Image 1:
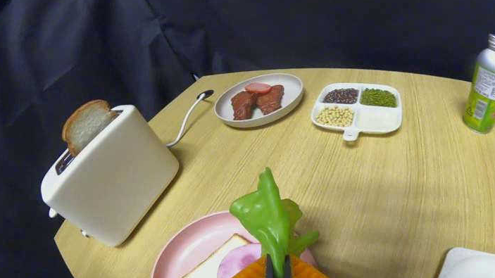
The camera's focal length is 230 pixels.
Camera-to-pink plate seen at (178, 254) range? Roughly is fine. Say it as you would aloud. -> twenty-six centimetres
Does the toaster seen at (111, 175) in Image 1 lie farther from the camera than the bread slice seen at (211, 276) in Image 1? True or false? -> true
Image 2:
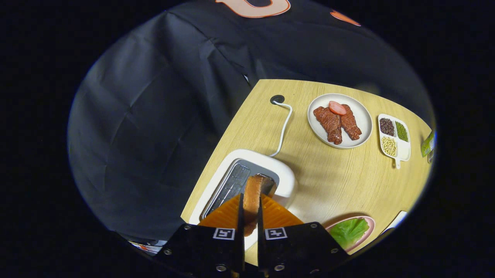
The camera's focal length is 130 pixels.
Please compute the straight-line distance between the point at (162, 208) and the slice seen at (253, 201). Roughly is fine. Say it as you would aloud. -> ninety-three centimetres
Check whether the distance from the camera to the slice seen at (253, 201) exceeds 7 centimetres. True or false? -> true
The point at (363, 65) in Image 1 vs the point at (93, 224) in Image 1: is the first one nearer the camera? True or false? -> false
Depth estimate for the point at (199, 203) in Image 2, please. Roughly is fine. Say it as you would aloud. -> twenty centimetres
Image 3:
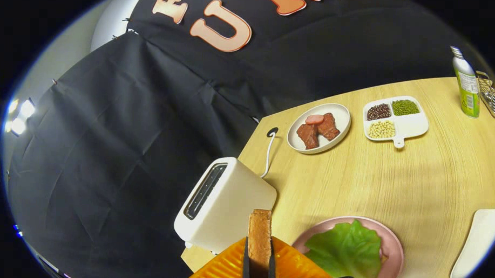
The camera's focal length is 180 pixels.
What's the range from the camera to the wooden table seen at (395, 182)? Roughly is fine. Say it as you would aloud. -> twenty-two centimetres
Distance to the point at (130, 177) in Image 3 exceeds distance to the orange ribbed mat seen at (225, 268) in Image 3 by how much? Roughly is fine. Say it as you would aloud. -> seventy centimetres
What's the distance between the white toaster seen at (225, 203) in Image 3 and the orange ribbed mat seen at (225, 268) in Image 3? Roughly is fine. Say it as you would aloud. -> twenty-four centimetres
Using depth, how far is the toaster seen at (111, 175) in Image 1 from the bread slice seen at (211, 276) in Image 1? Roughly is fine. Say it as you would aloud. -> twenty-two centimetres
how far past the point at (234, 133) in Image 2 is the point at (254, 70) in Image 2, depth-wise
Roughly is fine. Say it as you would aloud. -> twenty-nine centimetres
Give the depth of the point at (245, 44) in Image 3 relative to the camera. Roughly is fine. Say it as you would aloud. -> seventy-four centimetres
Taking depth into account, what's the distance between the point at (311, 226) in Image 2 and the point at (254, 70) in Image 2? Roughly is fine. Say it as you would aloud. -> ninety-six centimetres
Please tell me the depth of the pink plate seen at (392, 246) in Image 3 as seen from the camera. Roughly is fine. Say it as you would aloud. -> thirteen centimetres
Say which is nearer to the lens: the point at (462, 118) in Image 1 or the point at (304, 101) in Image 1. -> the point at (462, 118) in Image 1
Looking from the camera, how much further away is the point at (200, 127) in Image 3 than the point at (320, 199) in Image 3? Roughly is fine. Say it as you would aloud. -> seventy-six centimetres
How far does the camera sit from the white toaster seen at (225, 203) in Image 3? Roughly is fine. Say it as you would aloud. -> thirty-one centimetres
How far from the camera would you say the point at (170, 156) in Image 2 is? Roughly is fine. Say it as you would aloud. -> sixty-four centimetres
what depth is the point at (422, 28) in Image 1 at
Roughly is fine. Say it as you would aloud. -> forty centimetres
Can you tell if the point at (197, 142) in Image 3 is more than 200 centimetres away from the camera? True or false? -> false
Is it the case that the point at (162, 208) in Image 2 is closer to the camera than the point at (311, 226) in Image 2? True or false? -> false
